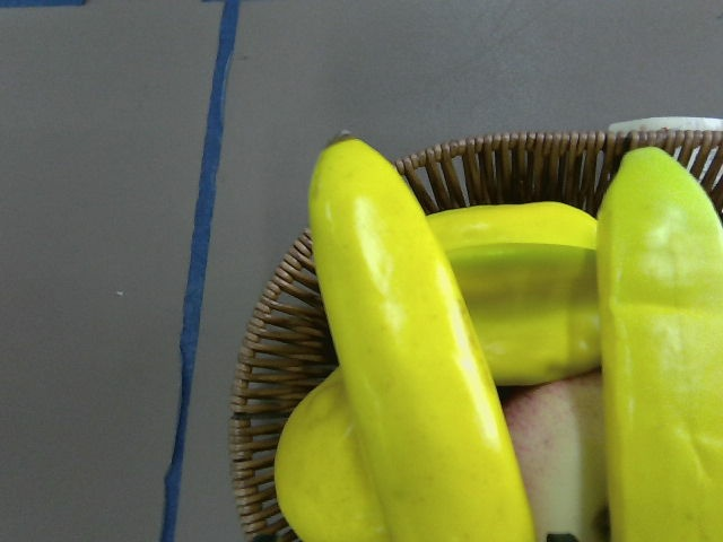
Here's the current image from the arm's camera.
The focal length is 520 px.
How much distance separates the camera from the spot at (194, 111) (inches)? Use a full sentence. The depth of the spot at (194, 111) is 11.1 inches.
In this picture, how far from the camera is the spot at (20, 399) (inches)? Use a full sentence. The z-distance from the camera to the spot at (20, 399) is 11.1 inches.
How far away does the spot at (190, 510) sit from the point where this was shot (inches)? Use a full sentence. The camera sees the spot at (190, 510) at a depth of 10.2 inches.
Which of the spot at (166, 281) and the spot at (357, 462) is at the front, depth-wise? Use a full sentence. Looking at the spot at (166, 281) and the spot at (357, 462), what sits nearer the lens is the spot at (357, 462).
